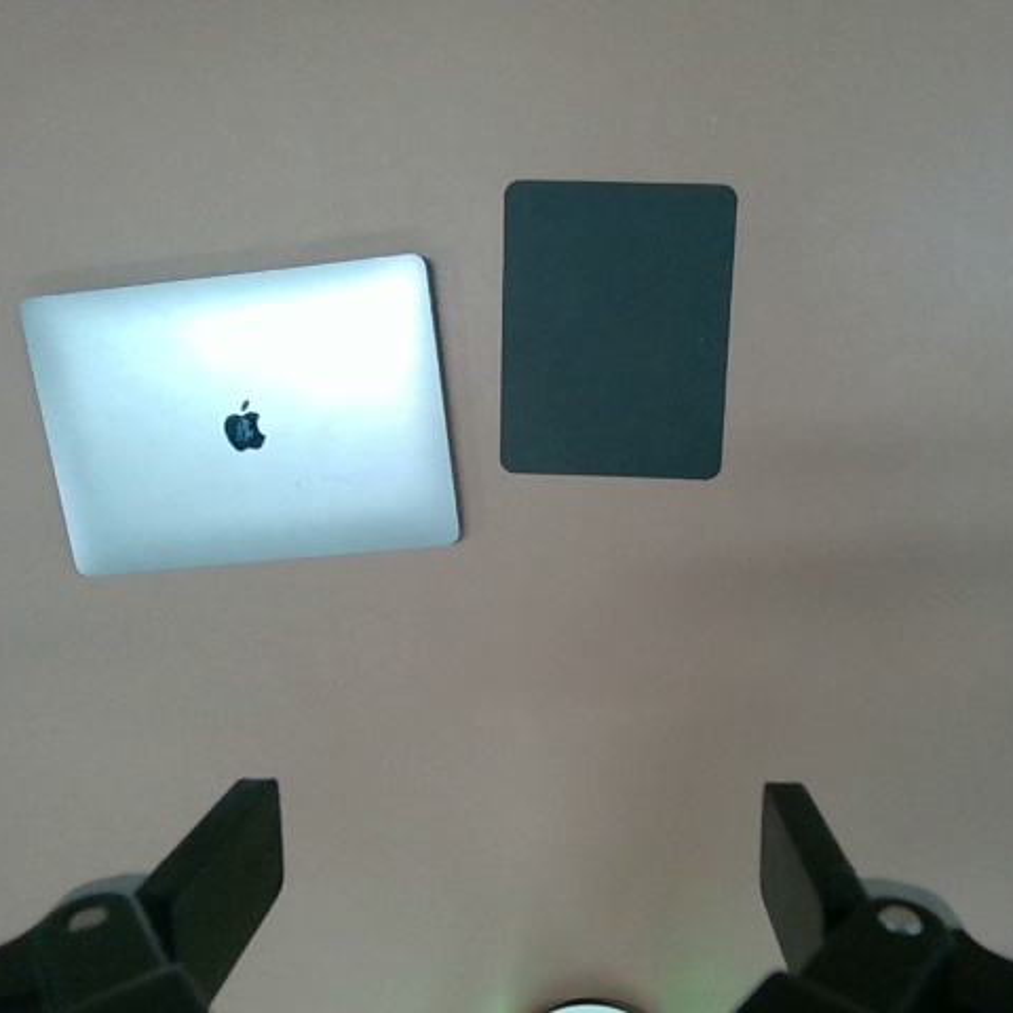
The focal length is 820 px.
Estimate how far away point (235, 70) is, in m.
0.566
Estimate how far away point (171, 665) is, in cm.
65.0
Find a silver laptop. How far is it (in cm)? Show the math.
Pixel: (239, 416)
Edge pixels: (49, 443), (441, 397)
Apparent size = √((441 - 49)² + (443 - 397)²) = 395 px
Real size ≈ 30.3 cm
Depth = focal length × real size / apparent size = 820 × 30.3 / 395 = 62.9 cm
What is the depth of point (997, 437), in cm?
59.5
